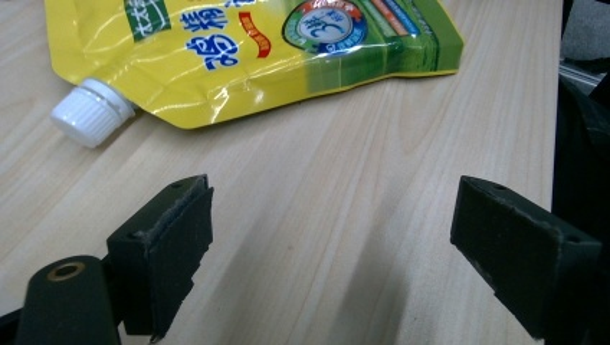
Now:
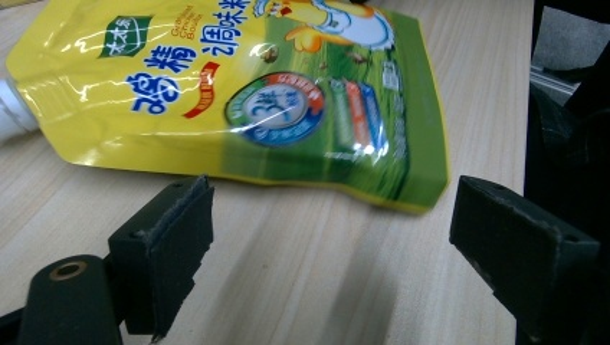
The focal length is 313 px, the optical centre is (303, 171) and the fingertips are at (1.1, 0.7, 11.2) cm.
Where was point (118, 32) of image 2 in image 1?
[138, 12]
